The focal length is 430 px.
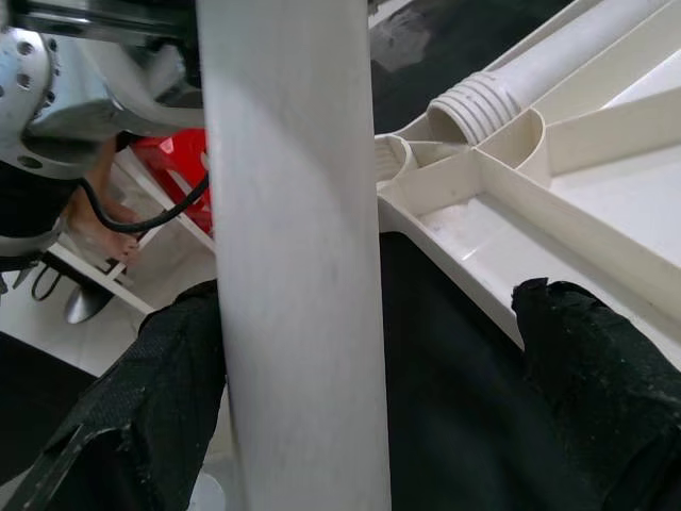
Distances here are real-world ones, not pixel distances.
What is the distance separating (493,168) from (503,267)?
66 mm

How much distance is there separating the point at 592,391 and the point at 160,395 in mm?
68

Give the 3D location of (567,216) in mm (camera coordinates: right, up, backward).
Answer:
(116, 18, -220)

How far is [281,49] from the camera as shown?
2.95 inches

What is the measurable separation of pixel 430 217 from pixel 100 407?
0.238 metres

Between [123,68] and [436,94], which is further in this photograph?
[436,94]

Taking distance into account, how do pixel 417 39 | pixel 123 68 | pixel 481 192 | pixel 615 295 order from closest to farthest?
pixel 123 68
pixel 615 295
pixel 481 192
pixel 417 39

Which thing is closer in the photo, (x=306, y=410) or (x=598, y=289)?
(x=306, y=410)

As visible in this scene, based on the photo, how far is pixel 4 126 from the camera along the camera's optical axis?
179 mm

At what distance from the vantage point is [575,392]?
0.247 ft

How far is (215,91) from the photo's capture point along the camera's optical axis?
7.8 centimetres

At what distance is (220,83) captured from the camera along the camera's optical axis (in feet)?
0.253

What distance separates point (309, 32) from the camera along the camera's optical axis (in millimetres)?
75

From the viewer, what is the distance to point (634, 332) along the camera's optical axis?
0.073 metres

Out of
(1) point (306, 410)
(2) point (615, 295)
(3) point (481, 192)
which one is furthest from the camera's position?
(3) point (481, 192)

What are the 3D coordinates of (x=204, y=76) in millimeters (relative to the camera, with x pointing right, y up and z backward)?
(-26, 33, -82)

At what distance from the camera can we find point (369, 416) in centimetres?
9.1

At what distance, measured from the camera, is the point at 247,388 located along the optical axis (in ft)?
0.277

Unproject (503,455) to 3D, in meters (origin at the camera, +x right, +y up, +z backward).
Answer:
(0.063, -0.080, -0.168)

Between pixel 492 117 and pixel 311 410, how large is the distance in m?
0.264

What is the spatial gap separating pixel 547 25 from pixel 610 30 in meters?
0.041
